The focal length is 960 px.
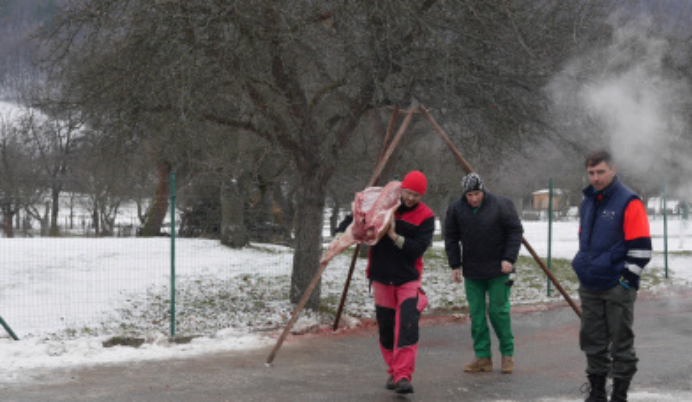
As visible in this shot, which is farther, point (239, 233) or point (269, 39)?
point (239, 233)

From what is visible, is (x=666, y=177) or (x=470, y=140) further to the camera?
(x=666, y=177)

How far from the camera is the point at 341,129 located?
14958 millimetres

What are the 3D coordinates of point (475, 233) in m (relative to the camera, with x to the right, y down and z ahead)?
(1.23, 0.31, 9.17)

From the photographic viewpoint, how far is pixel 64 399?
803 cm

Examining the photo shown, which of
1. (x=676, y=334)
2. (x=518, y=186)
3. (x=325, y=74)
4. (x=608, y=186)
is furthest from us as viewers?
(x=518, y=186)

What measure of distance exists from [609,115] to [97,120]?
9.10 m

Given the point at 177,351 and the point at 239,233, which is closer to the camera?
the point at 177,351

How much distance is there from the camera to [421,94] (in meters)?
13.9

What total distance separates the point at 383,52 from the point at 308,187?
2.54 metres

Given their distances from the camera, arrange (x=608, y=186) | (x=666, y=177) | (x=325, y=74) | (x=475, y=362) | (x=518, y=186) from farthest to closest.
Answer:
(x=518, y=186), (x=666, y=177), (x=325, y=74), (x=475, y=362), (x=608, y=186)

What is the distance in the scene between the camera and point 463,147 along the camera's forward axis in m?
16.6

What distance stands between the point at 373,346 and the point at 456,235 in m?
2.52

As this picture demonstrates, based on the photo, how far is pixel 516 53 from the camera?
13.7 metres

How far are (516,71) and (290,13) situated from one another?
3.50 metres

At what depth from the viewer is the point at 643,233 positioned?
7303 millimetres

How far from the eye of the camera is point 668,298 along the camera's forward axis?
17.0 metres

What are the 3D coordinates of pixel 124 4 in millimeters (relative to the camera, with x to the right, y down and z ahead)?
(-2866, -2537, 12517)

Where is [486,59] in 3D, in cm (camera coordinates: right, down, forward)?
(195, -197, 1359)

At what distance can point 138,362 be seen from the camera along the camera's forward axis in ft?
32.6

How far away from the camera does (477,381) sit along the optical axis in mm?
9066

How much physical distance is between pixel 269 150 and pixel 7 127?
52862 mm

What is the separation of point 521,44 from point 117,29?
5.45 metres
